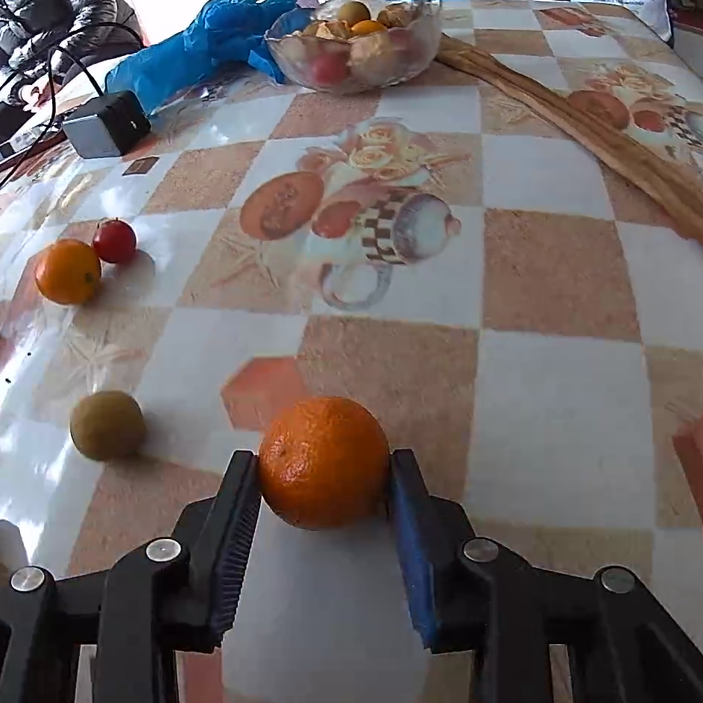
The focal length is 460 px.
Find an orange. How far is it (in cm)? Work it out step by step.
Pixel: (323, 461)
Edge pixels: (324, 396), (324, 528)
Apparent size = 528 - 396 = 132 px
Real size: about 3.3 cm
Depth = focal length * real size / apparent size = 460 * 3.3 / 132 = 11.5 cm
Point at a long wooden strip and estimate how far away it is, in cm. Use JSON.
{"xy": [691, 223], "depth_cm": 14.6}
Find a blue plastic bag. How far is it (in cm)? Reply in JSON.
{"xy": [199, 40], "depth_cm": 31.1}
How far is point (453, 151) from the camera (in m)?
0.215
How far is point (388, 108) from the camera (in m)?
0.254
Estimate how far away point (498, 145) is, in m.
0.211
